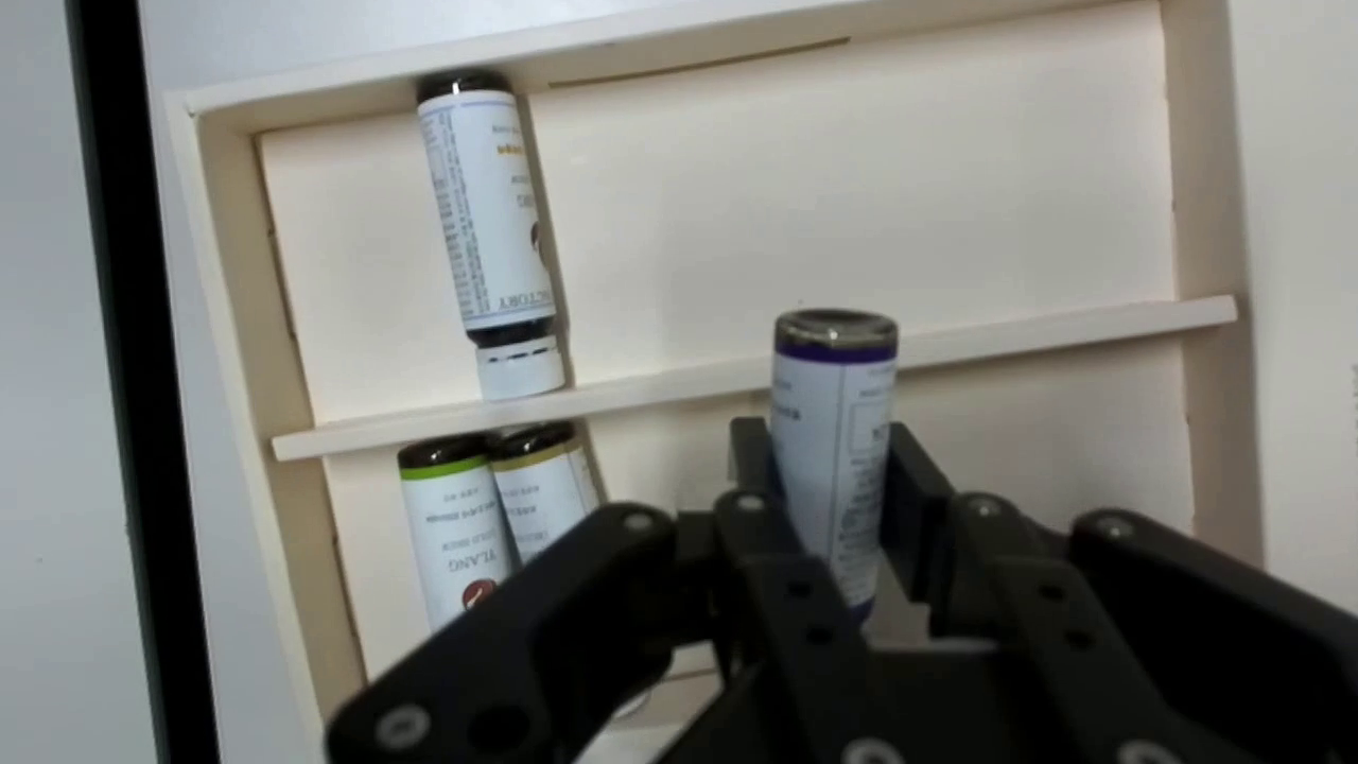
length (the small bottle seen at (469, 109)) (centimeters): 8
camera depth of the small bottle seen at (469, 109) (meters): 0.19
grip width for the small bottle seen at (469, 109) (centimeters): 2
